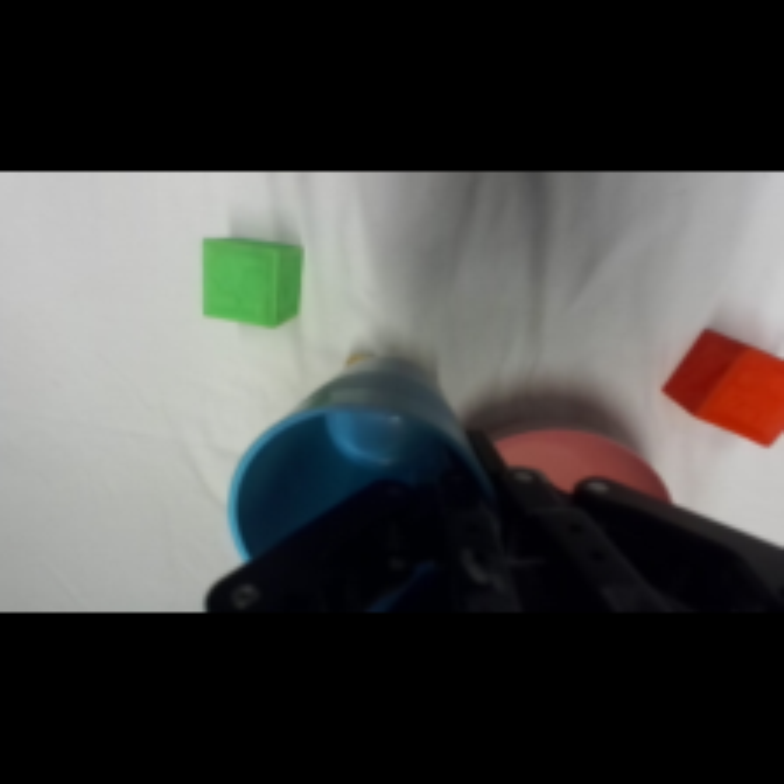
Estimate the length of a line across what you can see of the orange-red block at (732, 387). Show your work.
Actual size ≈ 5.5 cm
Edge pixels: (716, 426), (748, 349)
Size in pixels = √((748 - 716)² + (426 - 349)²) = 83 px
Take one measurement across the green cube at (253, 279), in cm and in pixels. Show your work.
Actual size ≈ 5.9 cm
Edge pixels: (253, 239), (253, 323)
Size in pixels = 323 - 239 = 84 px
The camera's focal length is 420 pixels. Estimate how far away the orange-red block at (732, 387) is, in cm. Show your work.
Distance from the camera = focal length × actual size / size in pixels = 420 × 5.5 / 83 = 27.8 cm
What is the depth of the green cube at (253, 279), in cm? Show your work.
Distance from the camera = focal length × actual size / size in pixels = 420 × 5.9 / 84 = 29.5 cm
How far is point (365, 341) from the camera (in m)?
0.36
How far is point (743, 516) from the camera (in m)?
0.36
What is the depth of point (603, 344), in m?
0.33
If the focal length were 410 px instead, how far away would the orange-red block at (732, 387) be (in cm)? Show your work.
Distance from the camera = focal length × actual size / size in pixels = 410 × 5.5 / 83 = 27.2 cm
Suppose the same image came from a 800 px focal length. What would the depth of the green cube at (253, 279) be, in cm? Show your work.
Distance from the camera = focal length × actual size / size in pixels = 800 × 5.9 / 84 = 56.2 cm
